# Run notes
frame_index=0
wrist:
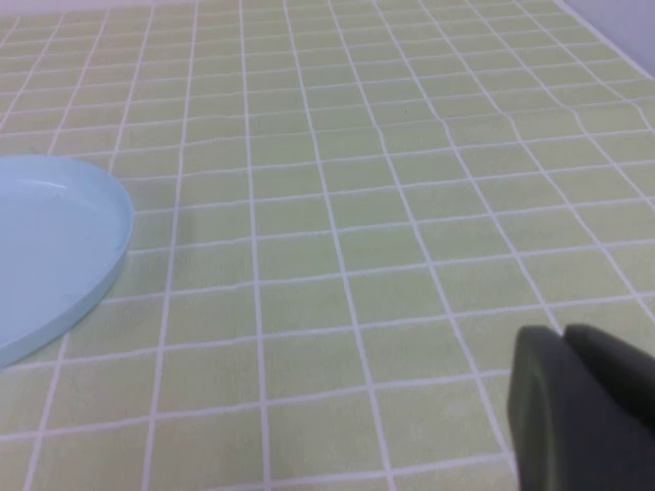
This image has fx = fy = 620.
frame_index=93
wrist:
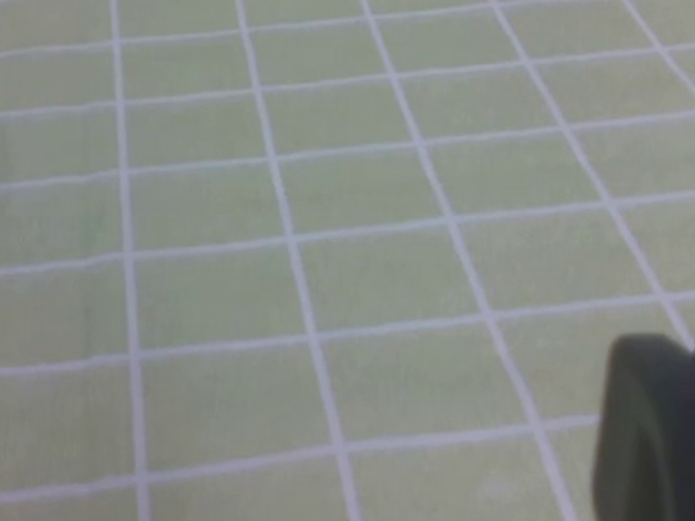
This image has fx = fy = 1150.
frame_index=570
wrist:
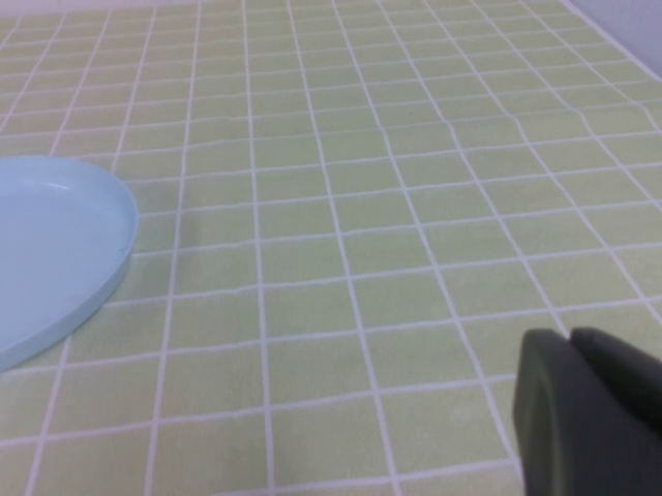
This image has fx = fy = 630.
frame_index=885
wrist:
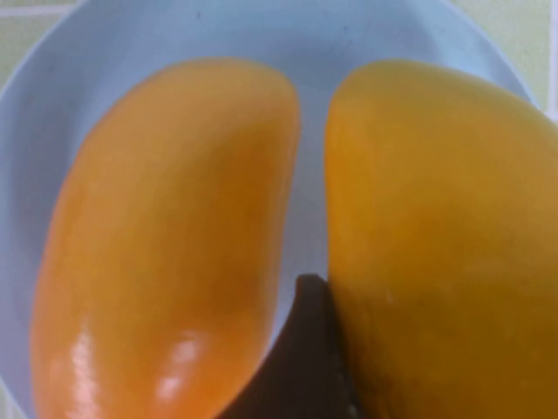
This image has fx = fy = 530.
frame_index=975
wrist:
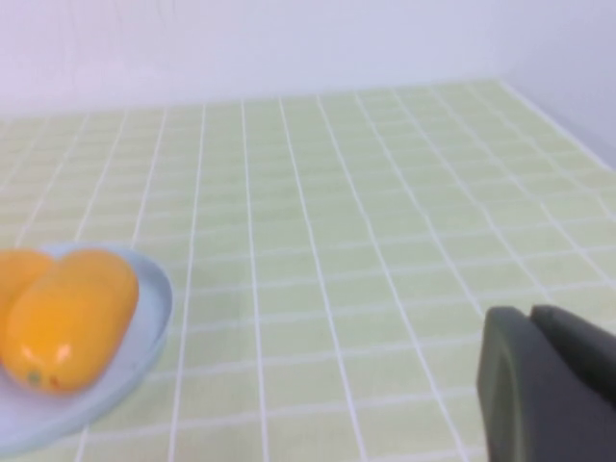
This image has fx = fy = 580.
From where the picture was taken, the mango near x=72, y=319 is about 32.7 centimeters away.
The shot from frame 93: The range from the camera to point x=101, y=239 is 34.5 centimeters.
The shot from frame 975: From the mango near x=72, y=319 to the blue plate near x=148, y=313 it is 6.8 centimeters.
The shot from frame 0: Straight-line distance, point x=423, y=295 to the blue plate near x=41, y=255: 22.1 centimeters.
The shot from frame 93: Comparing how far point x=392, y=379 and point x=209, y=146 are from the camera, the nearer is point x=392, y=379.
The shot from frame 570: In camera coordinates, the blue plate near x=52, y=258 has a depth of 36.3 centimeters.
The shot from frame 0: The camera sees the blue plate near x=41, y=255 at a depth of 36.4 centimeters.
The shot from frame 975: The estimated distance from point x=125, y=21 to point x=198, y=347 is 45.7 centimeters.
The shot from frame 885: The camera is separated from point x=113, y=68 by 18.4 centimeters.
